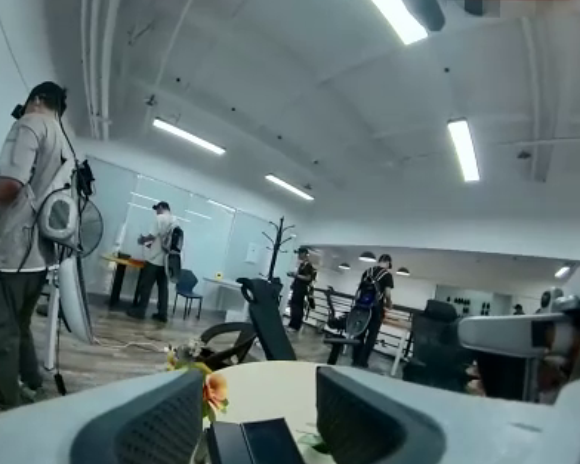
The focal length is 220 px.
> Depth to the surface at (201,251), please. A rough figure will do.
4.4 m
> please estimate depth for the surface at (102,179)
A rough figure will do.
3.2 m
> Quick sanity check: the surface at (116,129) more than 6 m out from the camera?
no
> Estimate how far from the lens the surface at (434,204) is. A rough figure will do.
4.1 m
> From where the camera stands, is the surface at (309,439) or the surface at (216,126) closer?
the surface at (309,439)
> Could you tell me how far apart the surface at (434,204) and the surface at (216,126) really are? A rough figure will do.
4.4 m
